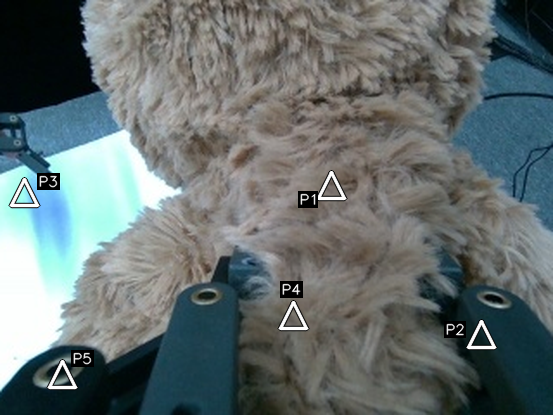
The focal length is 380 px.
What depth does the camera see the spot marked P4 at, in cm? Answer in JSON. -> {"answer_cm": 7.3}
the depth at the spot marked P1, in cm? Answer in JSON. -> {"answer_cm": 8.5}
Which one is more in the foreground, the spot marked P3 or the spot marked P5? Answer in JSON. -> {"answer": "spot marked P5"}
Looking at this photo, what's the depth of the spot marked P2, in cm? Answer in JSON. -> {"answer_cm": 6.2}
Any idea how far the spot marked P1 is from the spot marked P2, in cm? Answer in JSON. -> {"answer_cm": 4.2}
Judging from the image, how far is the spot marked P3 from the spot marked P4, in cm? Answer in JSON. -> {"answer_cm": 53.3}
